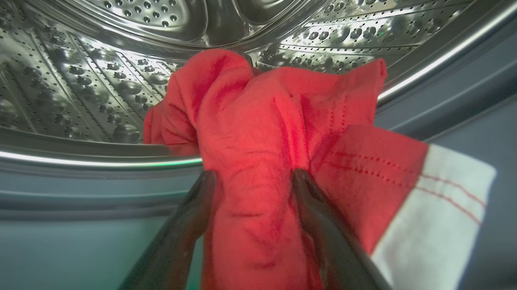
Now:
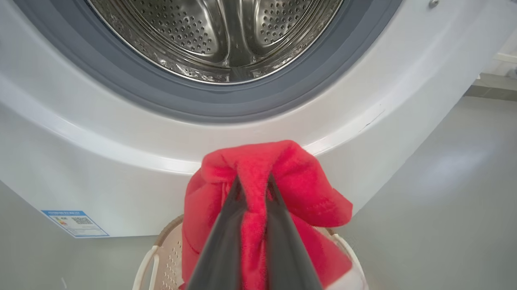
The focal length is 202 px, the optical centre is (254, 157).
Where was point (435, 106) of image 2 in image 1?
out of view
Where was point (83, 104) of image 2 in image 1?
out of view
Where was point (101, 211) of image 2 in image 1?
out of view
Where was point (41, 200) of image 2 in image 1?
out of view
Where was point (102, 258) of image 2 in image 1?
out of view
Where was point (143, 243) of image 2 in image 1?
out of view
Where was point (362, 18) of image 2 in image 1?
out of view
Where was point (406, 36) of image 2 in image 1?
out of view
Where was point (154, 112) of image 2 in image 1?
out of view
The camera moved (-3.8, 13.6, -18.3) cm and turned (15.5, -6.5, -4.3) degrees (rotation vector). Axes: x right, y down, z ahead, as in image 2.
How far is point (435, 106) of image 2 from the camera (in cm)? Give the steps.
Same point in image 1: out of view, so can't triangulate
Estimated depth ≈ 24.9 cm
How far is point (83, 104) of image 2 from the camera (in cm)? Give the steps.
Same point in image 1: out of view, so can't triangulate
Estimated depth ≈ 21.2 cm
